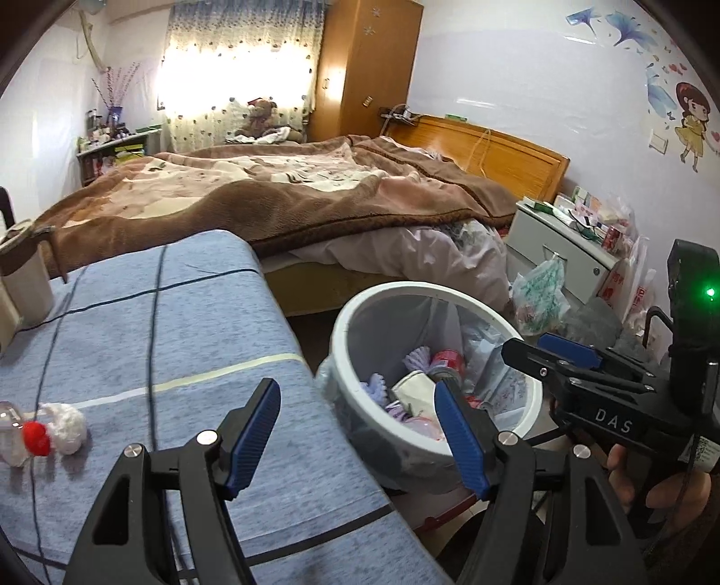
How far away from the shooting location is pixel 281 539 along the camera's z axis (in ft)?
0.403

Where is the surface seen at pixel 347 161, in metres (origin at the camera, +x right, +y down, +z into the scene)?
(-0.050, -0.865, 1.449)

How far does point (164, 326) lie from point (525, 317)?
90.6 centimetres

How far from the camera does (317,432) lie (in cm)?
18.9

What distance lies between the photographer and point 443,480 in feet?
0.715

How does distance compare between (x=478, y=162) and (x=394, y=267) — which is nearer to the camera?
(x=394, y=267)

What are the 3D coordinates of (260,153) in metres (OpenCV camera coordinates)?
(-0.578, -0.953, 1.421)

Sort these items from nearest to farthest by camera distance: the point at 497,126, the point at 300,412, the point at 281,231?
1. the point at 300,412
2. the point at 281,231
3. the point at 497,126

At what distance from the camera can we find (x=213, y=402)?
18.9 centimetres

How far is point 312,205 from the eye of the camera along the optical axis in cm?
59.7

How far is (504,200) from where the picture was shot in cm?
94.8

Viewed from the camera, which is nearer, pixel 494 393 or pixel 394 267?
pixel 494 393

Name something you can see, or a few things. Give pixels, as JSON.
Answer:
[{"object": "clear bottle", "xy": [9, 428]}, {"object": "white crocheted ball", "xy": [68, 425]}, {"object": "red pompom", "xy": [36, 439]}]

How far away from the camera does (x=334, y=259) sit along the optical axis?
618 mm

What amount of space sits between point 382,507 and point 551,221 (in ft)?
2.927

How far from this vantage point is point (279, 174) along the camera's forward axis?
79.1 centimetres

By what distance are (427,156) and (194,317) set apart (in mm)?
1506

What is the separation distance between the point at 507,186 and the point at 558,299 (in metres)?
0.725
